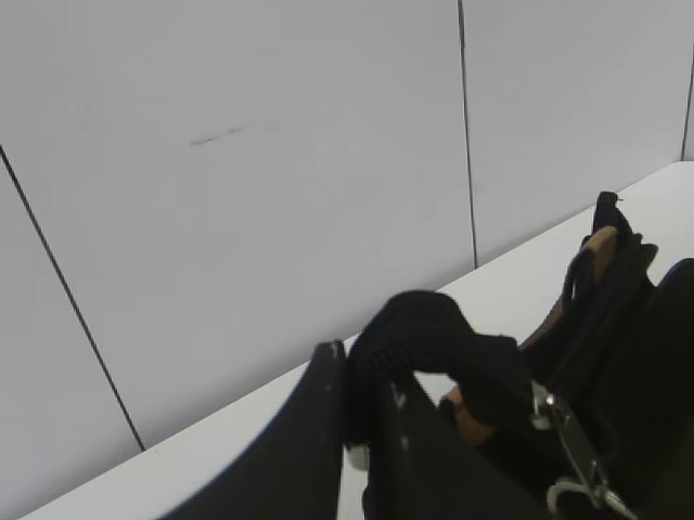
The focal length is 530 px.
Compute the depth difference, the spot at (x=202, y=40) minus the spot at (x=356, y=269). -180 millimetres
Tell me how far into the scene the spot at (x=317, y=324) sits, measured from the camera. 633 millimetres
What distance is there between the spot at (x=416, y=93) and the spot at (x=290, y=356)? 335 millimetres
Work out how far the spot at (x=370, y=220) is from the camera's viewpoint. 624 millimetres
